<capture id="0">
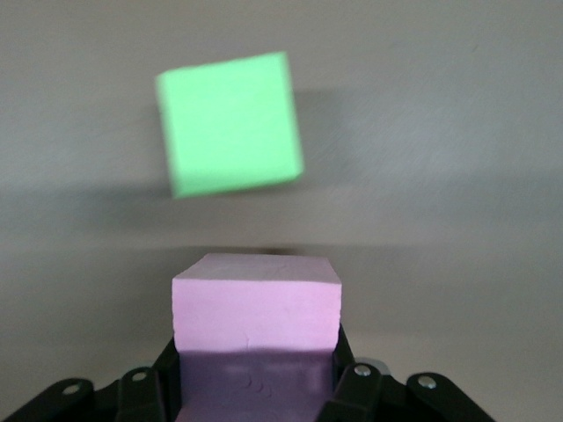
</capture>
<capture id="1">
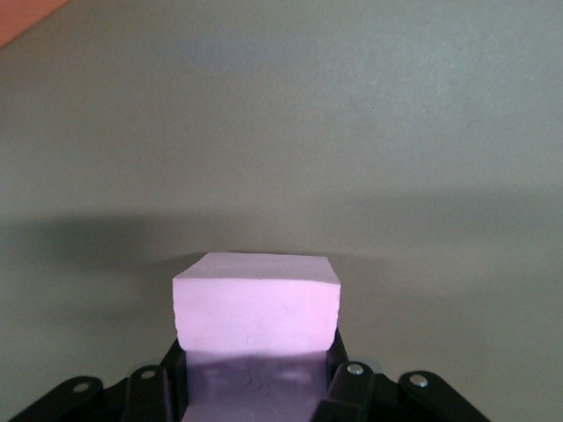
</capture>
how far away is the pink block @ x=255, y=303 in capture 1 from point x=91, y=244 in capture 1 12.3 centimeters
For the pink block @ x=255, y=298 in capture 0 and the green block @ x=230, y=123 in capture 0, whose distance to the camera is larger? The green block
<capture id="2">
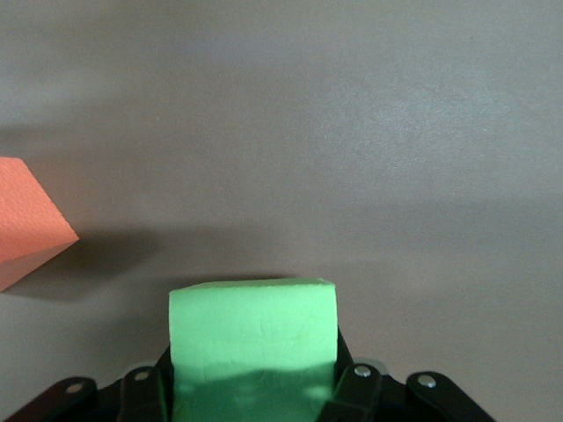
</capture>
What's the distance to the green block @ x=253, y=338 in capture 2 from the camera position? 11.6 centimeters
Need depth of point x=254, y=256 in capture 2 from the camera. 20.8 centimeters
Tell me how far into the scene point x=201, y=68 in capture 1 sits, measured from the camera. 18.0 centimeters
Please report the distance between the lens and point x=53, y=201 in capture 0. 22.2 centimeters
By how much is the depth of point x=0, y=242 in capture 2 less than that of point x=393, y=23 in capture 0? 5.9 centimeters
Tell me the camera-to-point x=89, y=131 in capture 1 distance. 18.4 centimeters
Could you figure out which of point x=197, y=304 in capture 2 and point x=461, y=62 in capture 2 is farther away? Point x=461, y=62 in capture 2
